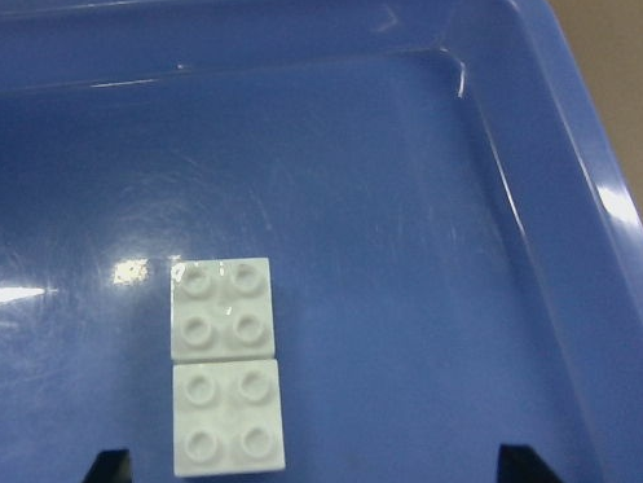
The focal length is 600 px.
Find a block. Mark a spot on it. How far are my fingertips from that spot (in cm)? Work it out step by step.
Where the fingertips would meet: pixel (312, 465), depth: about 16.0 cm
Block: pixel (228, 403), depth: about 17.8 cm
Ahead = object depth - fingertip depth = 17.8 - 16.0 = 1.8 cm
Right of the fingertips: about -2.4 cm
Down from the fingertips: about -1.2 cm
Total distance = sqrt(ahead^2 + right^2 + down^2) = sqrt(1.8^2 + (-2.4)^2 + (-1.2)^2) = 3.2 cm
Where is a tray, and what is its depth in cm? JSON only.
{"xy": [371, 124], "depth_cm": 23.9}
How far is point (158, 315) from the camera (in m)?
0.207
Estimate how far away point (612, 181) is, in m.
0.200
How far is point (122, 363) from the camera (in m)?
0.200
